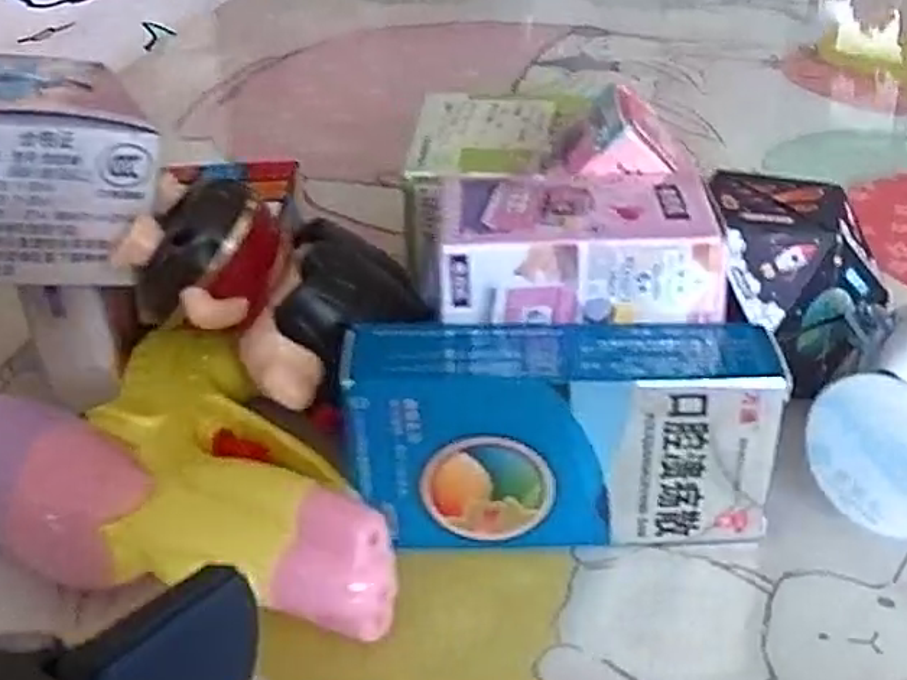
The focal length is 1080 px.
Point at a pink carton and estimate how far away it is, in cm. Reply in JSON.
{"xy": [540, 247], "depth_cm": 25.8}
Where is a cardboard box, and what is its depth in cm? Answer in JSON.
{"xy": [475, 436], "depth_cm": 24.8}
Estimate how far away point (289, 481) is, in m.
0.240
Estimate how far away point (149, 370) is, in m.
0.270
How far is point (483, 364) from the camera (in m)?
0.247
